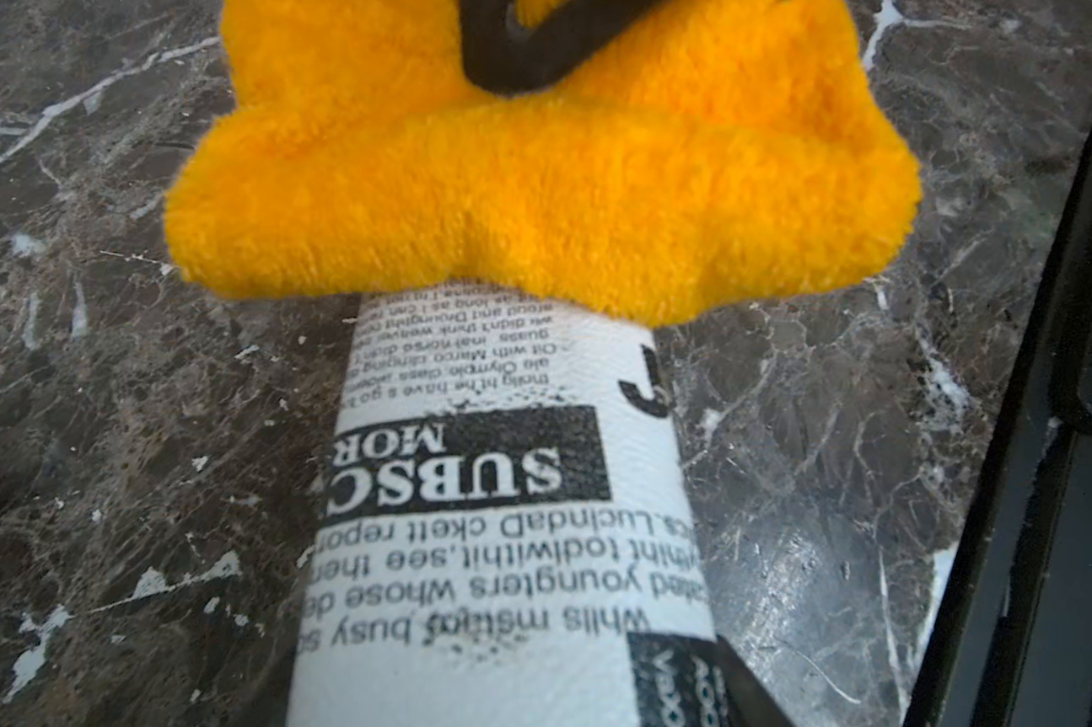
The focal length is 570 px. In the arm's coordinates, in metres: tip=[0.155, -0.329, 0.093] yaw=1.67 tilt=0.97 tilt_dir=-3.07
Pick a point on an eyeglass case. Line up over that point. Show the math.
Eyeglass case: pixel (492, 542)
Spot straight below the gripper: (507, 666)
Error right in the picture ≈ -0.004 m
Error up in the picture ≈ 0.013 m
Picture right, in the arm's axes = (cos(yaw), sin(yaw)) = (cos(1.67), sin(1.67)) = (-0.099, 0.995)
Picture up, in the arm's axes = (-sin(yaw), cos(yaw)) = (-0.995, -0.099)
Move = error right × picture right + error up × picture up = -0.004 × (-0.099, 0.995) + 0.013 × (-0.995, -0.099) = (-0.013, -0.005) m
Goal = tip + move = (0.155, -0.329) + (-0.013, -0.005) = (0.142, -0.334) m
Length of the move = √((-0.013)² + (-0.005)²) = 0.014 m
Already lined up (within 0.02 m)? 0.014 < 0.02, so yes
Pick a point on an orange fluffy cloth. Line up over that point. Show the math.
Orange fluffy cloth: pixel (535, 191)
Spot straight below the gripper: (507, 666)
Error right in the picture ≈ 0.004 m
Error up in the picture ≈ 0.066 m
Picture right, in the arm's axes = (cos(yaw), sin(yaw)) = (cos(1.67), sin(1.67)) = (-0.099, 0.995)
Picture up, in the arm's axes = (-sin(yaw), cos(yaw)) = (-0.995, -0.099)
Move = error right × picture right + error up × picture up = 0.004 × (-0.099, 0.995) + 0.066 × (-0.995, -0.099) = (-0.066, -0.003) m
Goal = tip + move = (0.155, -0.329) + (-0.066, -0.003) = (0.089, -0.332) m
Length of the move = √((-0.066)² + (-0.003)²) = 0.066 m
Already lined up (within 0.02 m)? 0.066 ≥ 0.02, so no
